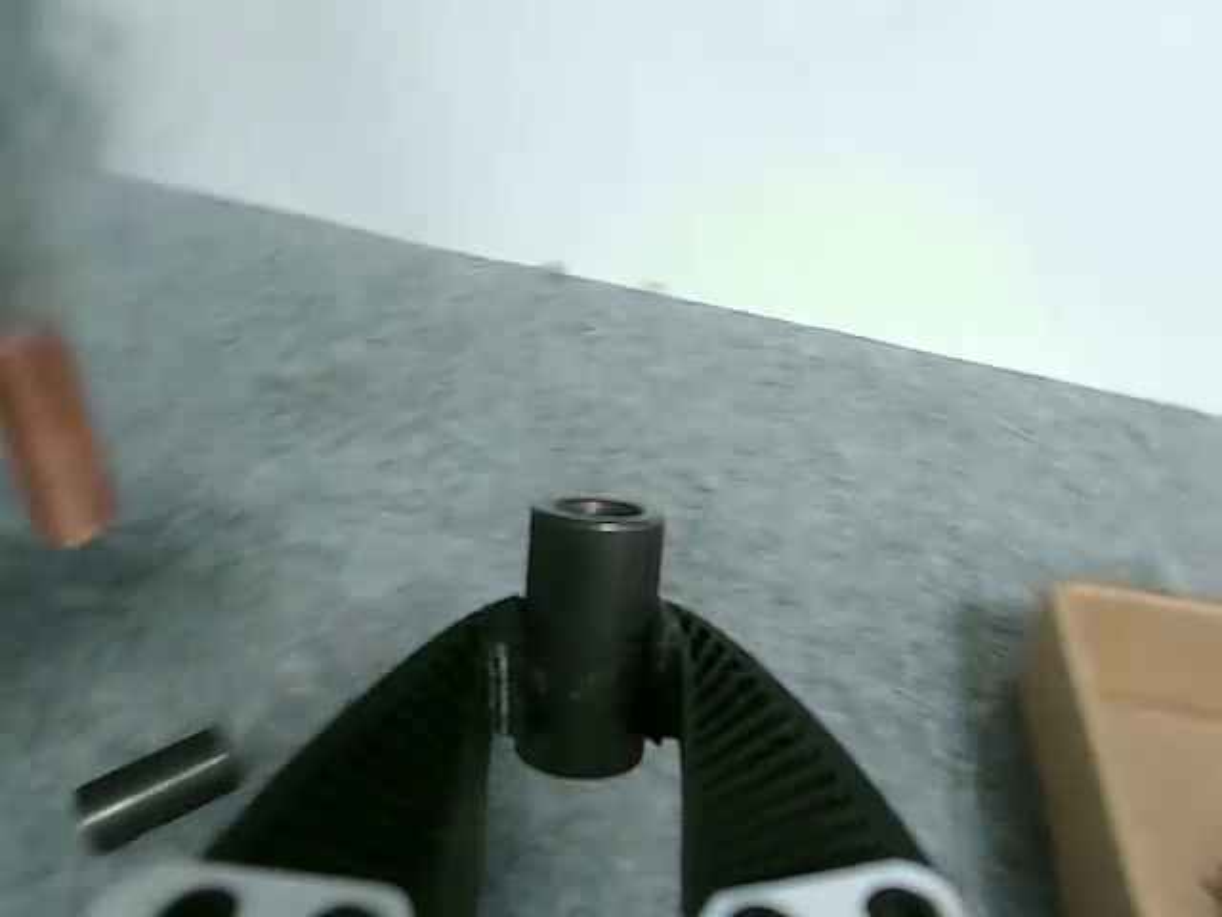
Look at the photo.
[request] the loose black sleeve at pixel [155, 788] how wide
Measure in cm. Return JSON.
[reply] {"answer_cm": 1.7}
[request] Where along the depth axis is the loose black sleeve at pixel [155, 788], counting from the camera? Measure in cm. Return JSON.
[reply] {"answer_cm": 21.1}
